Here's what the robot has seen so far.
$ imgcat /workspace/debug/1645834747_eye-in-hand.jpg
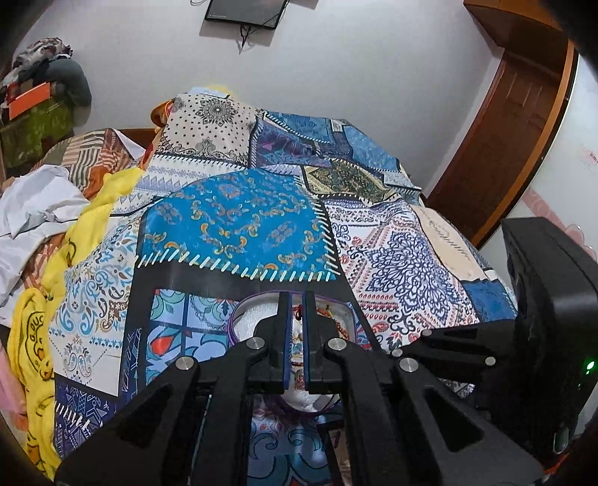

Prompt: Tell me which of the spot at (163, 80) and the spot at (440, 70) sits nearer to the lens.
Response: The spot at (163, 80).

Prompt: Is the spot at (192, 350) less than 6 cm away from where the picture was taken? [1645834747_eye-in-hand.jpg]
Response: No.

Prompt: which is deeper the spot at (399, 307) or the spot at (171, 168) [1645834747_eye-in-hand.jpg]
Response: The spot at (171, 168).

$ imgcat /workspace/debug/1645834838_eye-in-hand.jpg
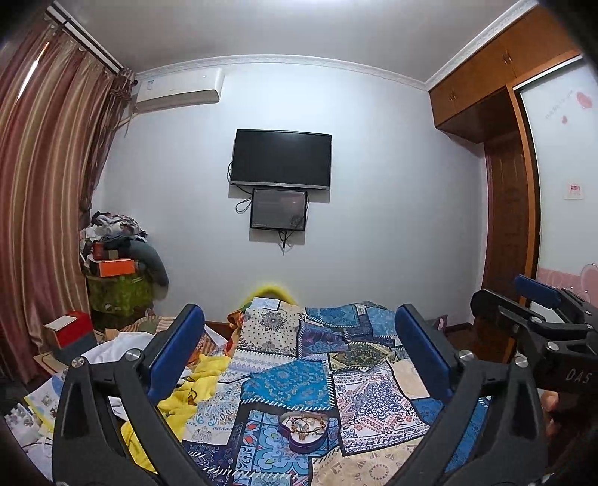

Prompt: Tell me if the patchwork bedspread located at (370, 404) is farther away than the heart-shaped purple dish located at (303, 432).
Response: Yes.

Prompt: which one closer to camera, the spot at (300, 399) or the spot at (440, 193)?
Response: The spot at (300, 399).

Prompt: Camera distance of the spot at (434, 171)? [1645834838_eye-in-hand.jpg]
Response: 177.5 cm.

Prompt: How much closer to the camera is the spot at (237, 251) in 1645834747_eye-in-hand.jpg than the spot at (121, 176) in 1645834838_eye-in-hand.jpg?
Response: 133.8 cm.

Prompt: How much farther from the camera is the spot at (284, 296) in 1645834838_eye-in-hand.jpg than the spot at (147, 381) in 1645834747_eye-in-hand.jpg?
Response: 160.0 cm.

